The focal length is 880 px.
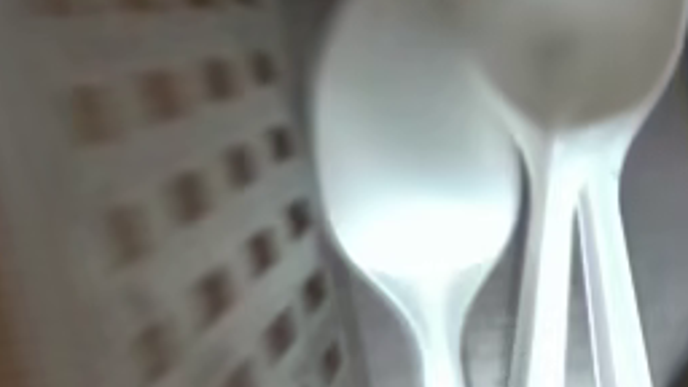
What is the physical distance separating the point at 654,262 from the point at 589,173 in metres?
0.022

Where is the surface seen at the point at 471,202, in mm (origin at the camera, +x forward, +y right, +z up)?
(163, 24, -2)

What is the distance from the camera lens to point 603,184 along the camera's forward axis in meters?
0.159

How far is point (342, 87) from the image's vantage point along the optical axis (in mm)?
162

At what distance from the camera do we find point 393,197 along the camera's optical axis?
0.164 m

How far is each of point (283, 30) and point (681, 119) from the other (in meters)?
0.075

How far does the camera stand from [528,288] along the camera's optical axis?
16.6 cm

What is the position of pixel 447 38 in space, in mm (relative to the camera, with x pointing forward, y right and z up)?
(158, 19, 28)

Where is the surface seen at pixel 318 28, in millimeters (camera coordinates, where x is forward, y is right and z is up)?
(164, -4, 31)

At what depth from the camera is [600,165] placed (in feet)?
0.517

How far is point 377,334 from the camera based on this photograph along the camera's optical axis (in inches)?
6.86

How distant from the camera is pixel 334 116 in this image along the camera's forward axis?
0.535ft

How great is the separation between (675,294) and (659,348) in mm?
11

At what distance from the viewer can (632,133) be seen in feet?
0.503

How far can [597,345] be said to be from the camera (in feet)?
0.545
